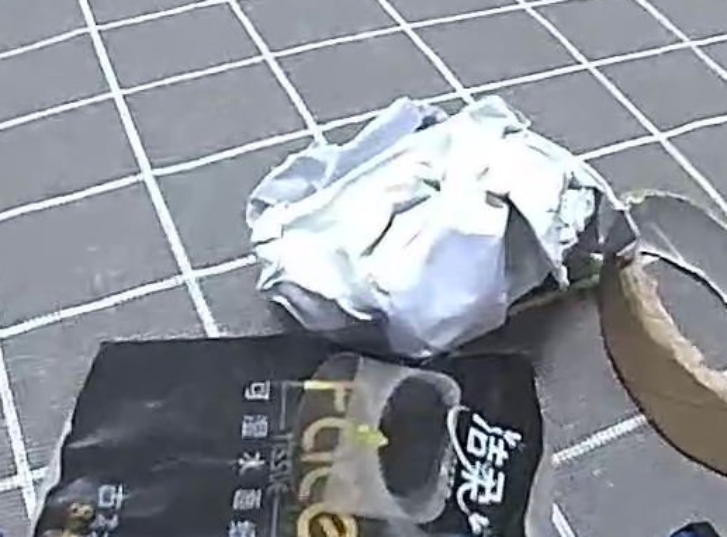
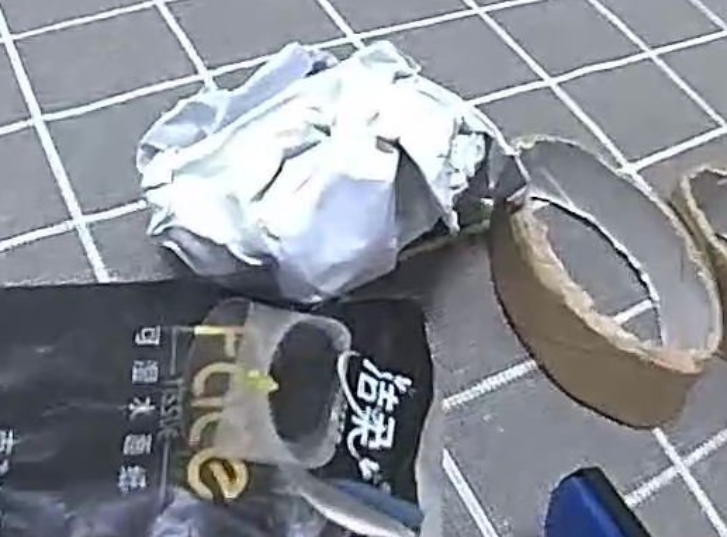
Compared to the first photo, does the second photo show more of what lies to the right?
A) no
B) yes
B
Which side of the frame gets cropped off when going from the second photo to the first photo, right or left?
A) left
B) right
B
